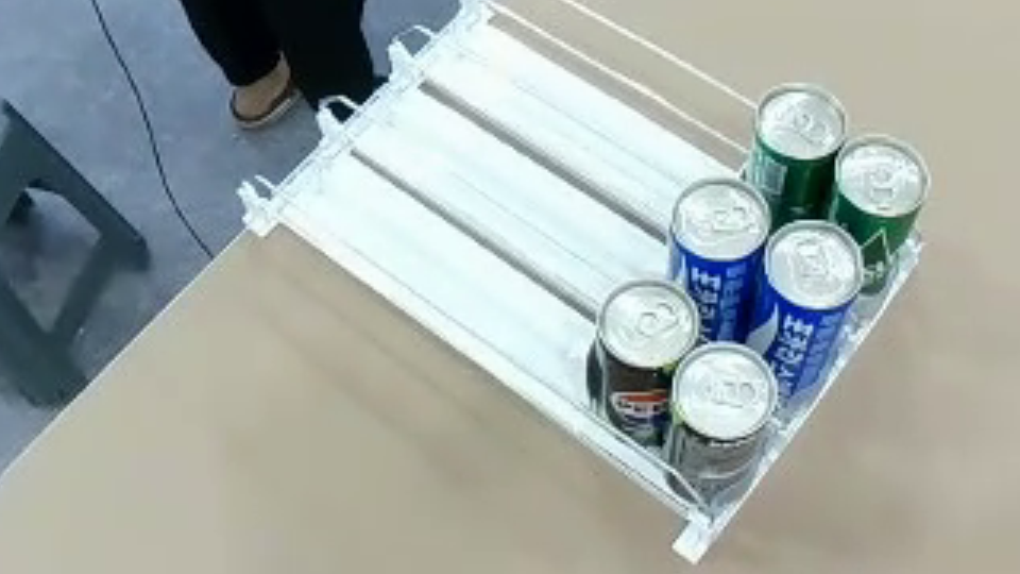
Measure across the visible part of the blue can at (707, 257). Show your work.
True span ≈ 4.6 cm
Edges: (671, 252), (760, 265)
Span in the image = √((760 - 671)² + (265 - 252)²) = 90 px
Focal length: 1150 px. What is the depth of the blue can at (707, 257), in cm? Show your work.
Distance = focal length · true span / span in the image = 1150 · 4.6 / 90 = 58.8 cm
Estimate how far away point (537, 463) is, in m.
0.677
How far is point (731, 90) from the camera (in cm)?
78.7
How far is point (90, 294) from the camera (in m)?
1.777
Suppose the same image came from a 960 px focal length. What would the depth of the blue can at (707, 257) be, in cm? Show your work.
Distance = focal length · true span / span in the image = 960 · 4.6 / 90 = 49.1 cm
